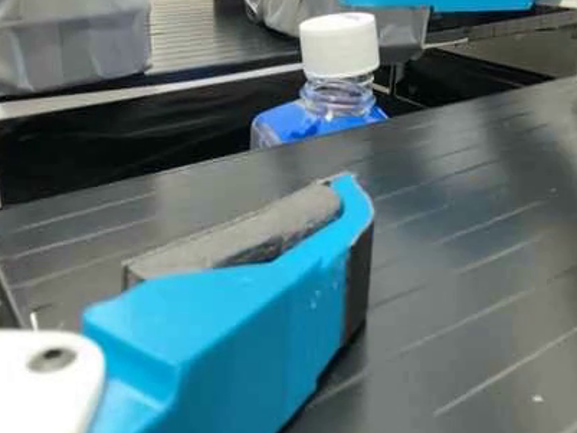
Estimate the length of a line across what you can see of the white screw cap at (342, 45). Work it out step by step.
Physical size ~ 3.8 cm
Endpoints: (301, 50), (377, 41)
Apparent size = sqrt((377 - 301)**2 + (50 - 41)**2) = 77 px
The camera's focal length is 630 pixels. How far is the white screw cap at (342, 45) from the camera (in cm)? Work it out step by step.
Distance from the camera = focal length * physical size / apparent size = 630 * 3.8 / 77 = 31.1 cm
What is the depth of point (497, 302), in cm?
17.0
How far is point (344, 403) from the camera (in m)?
0.135
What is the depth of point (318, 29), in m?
0.313
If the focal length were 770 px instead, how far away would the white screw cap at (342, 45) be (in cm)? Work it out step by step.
Distance from the camera = focal length * physical size / apparent size = 770 * 3.8 / 77 = 38.0 cm
